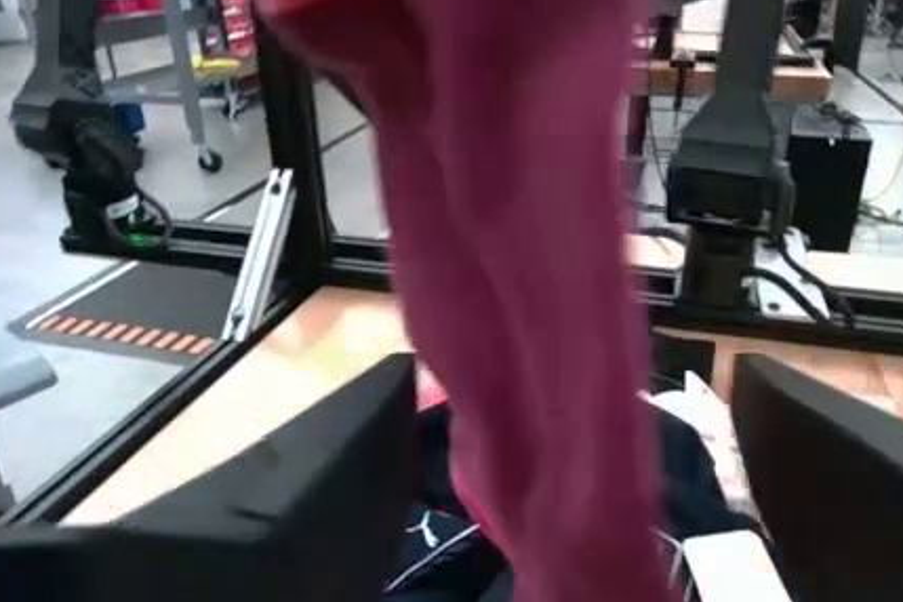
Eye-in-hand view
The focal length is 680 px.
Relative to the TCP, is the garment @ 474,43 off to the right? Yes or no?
no
